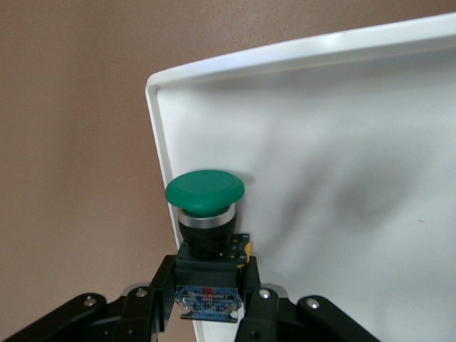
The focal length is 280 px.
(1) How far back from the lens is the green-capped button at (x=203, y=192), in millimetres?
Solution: 127 mm.
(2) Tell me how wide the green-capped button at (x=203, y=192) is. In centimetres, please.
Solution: 3.6 cm.
